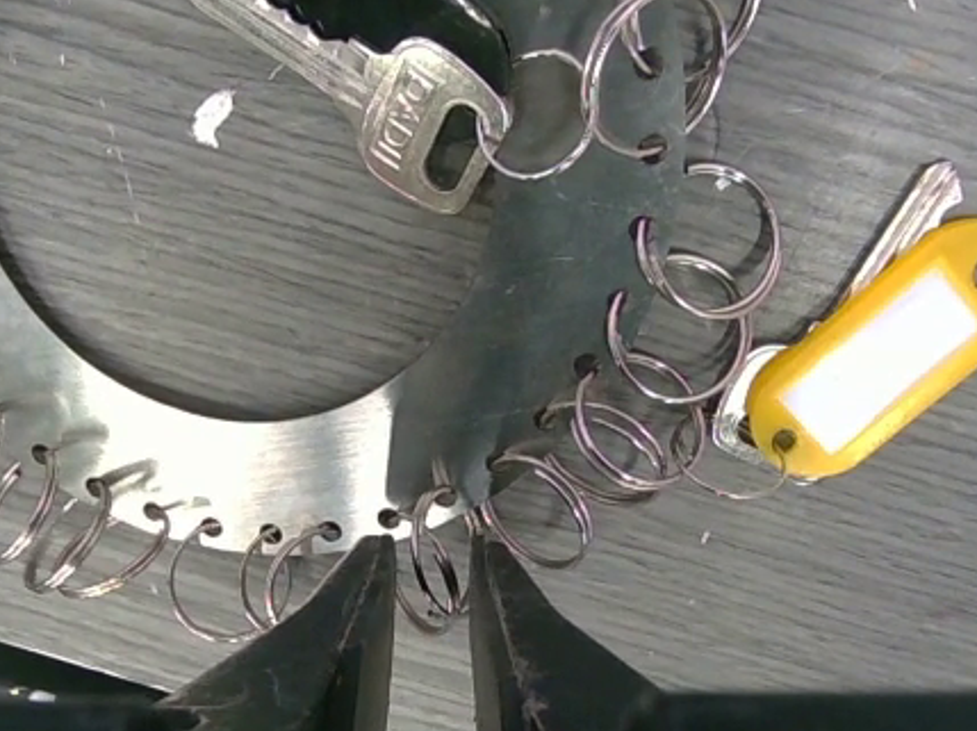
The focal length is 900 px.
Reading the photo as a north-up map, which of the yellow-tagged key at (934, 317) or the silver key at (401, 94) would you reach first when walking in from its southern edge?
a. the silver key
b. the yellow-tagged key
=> b.
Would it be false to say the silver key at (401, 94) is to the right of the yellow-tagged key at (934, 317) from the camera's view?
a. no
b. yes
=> b.
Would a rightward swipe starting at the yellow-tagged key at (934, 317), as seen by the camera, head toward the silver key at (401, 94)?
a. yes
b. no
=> b.
